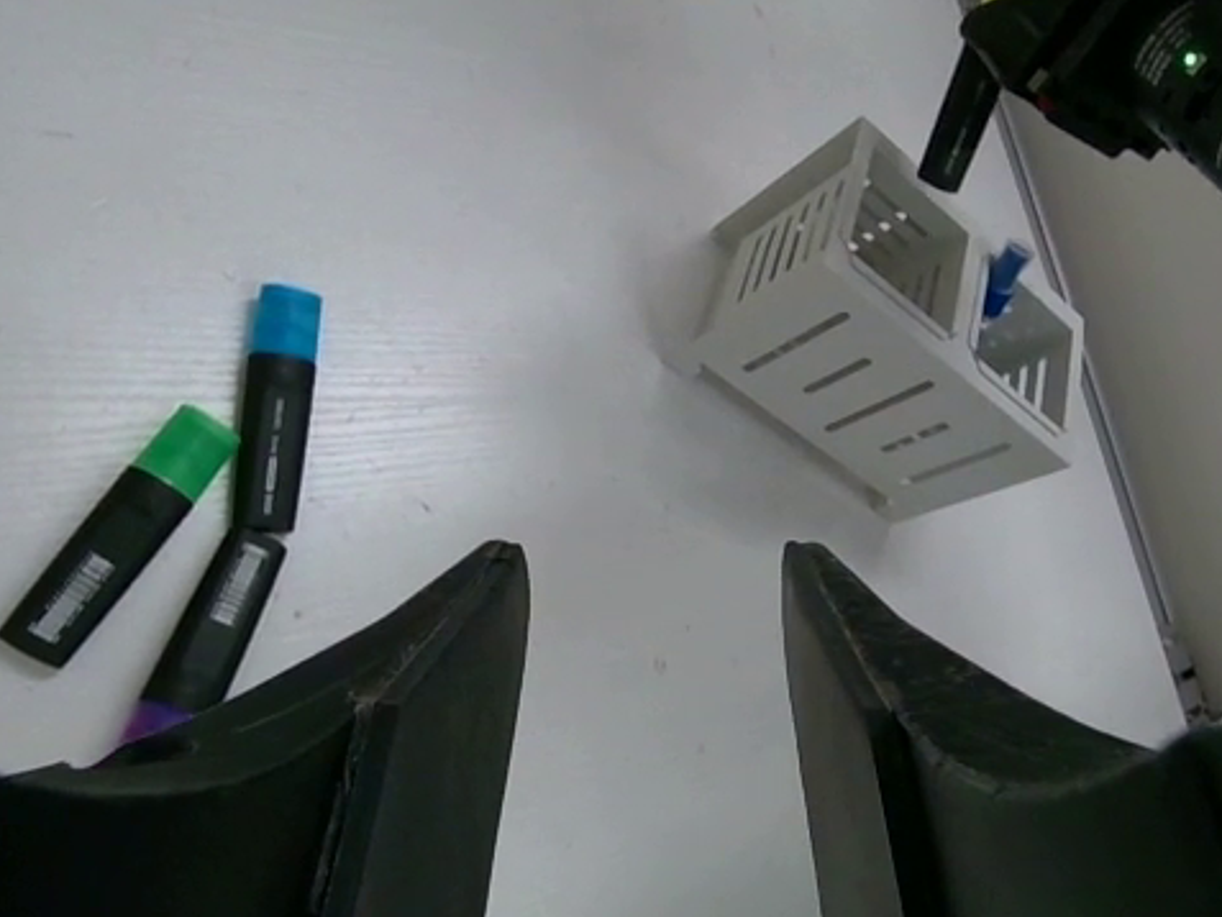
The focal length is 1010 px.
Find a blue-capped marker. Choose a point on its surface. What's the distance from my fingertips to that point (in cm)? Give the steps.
Where the fingertips would meet: at (651, 559), depth ≈ 14.9 cm
Blue-capped marker: at (277, 403), depth ≈ 40.4 cm
Forward = object depth - fingertip depth = 40.4 - 14.9 = 25.5 cm
Right of the fingertips ≈ -16.1 cm
Down from the fingertips ≈ -3.5 cm
Total distance = √(forward² + right² + down²) = √(25.5² + (-16.1)² + (-3.5)²) = 30.4 cm
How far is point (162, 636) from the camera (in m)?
0.367
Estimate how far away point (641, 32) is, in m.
0.618
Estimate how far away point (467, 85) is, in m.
0.525
